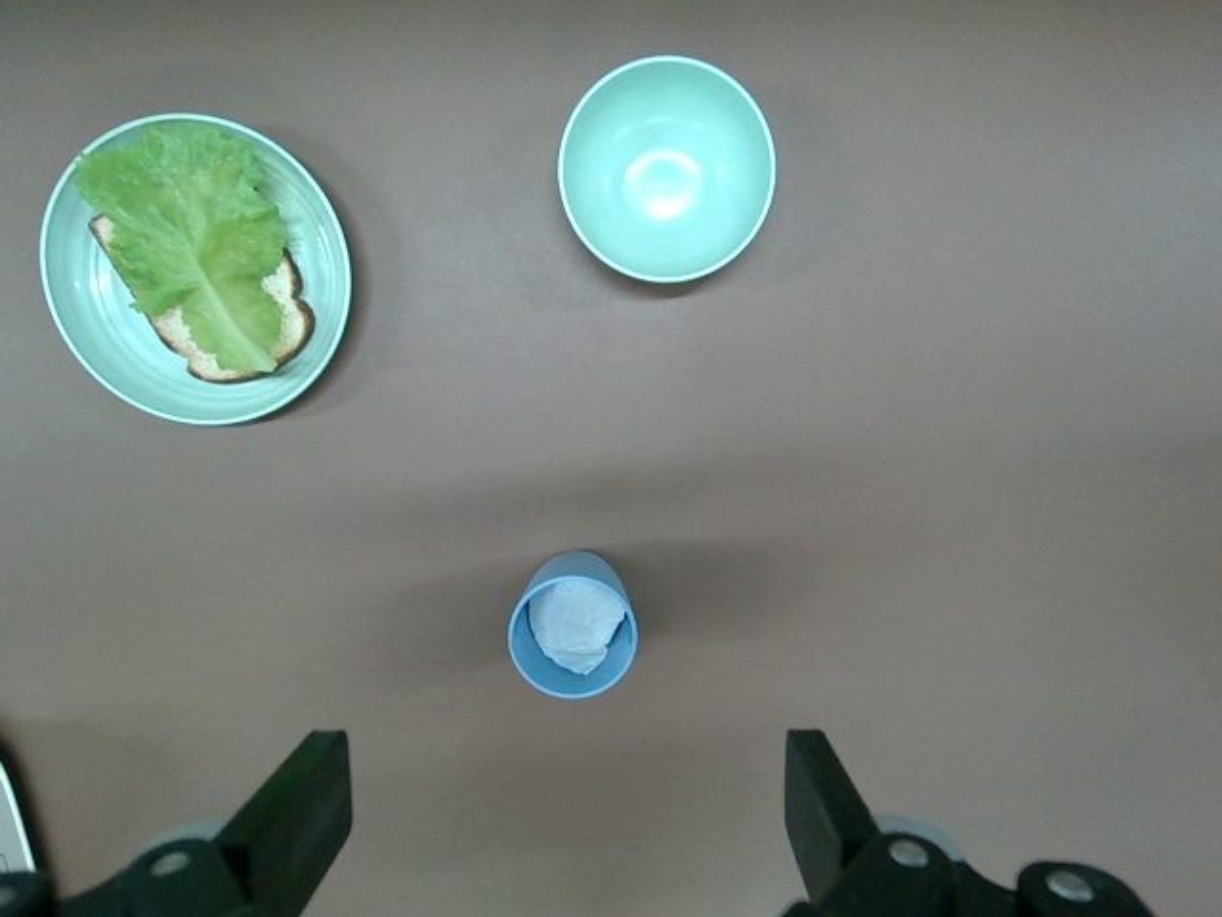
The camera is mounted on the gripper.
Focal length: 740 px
- Which half of the photo should I crop off to keep the part of the green plate seen at (111, 339), right or left? Format: JSON
- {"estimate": "right"}
- Which half of the picture would contain the part of the green plate seen at (111, 339), right or left, after a flip that keeps the left and right edges where they are? Format: JSON
- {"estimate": "left"}
